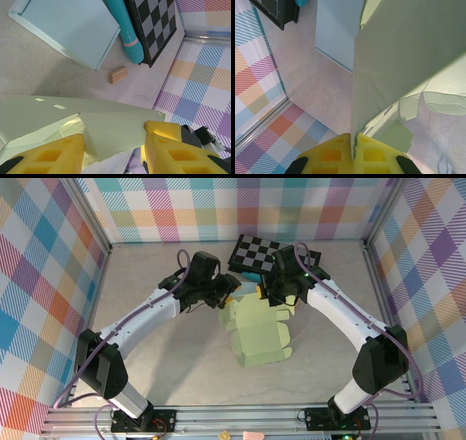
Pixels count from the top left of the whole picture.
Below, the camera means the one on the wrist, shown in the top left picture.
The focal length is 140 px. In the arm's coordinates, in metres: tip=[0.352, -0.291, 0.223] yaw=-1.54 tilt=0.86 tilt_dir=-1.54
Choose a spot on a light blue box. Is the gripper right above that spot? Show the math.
Light blue box: pixel (69, 29)
Spot straight below the gripper: (100, 132)
Gap right in the image: about 0.078 m (measured in the arm's xy plane; from this camera angle, the point appears left of the landing spot)
Gap up in the image: about 0.059 m
Image right, in the arm's axes = (cos(yaw), sin(yaw)) = (cos(-1.54), sin(-1.54)) = (0.031, -1.000)
Image up, in the arm's axes = (-sin(yaw), cos(yaw)) = (1.000, 0.031)
Move = gap right * image right + gap up * image up = 0.078 * (0.031, -1.000) + 0.059 * (1.000, 0.031) = (0.061, -0.076) m
New position = tip + move = (0.352, -0.291) + (0.061, -0.076) = (0.413, -0.367) m
Distance to move = sqrt(0.061^2 + (-0.076)^2) = 0.097 m
Lined up (within 0.02 m)? 0.097 >= 0.02, so no
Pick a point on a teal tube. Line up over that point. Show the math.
Teal tube: pixel (128, 32)
Spot straight below the gripper: (100, 132)
Gap right in the image: about 0.229 m
Gap up in the image: about 0.043 m
Image right, in the arm's axes = (cos(yaw), sin(yaw)) = (cos(-1.54), sin(-1.54)) = (0.031, -1.000)
Image up, in the arm's axes = (-sin(yaw), cos(yaw)) = (1.000, 0.031)
Move = gap right * image right + gap up * image up = 0.229 * (0.031, -1.000) + 0.043 * (1.000, 0.031) = (0.050, -0.228) m
New position = tip + move = (0.352, -0.291) + (0.050, -0.228) = (0.402, -0.519) m
Distance to move = sqrt(0.050^2 + (-0.228)^2) = 0.233 m
Lined up already (within 0.02 m)? 0.233 >= 0.02, so no
